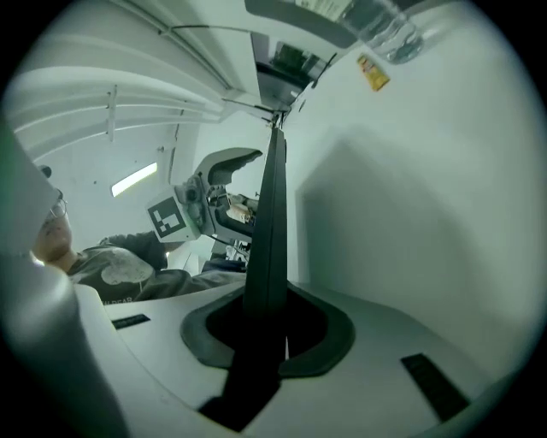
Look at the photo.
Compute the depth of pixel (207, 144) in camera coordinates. 2176 mm
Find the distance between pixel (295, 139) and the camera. 437 mm
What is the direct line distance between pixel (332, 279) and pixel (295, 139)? 476 mm
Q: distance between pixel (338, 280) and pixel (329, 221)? 68 mm
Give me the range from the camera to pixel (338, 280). 109 mm
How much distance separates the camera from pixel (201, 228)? 204 mm
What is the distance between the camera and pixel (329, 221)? 149 mm
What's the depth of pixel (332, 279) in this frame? 117 mm
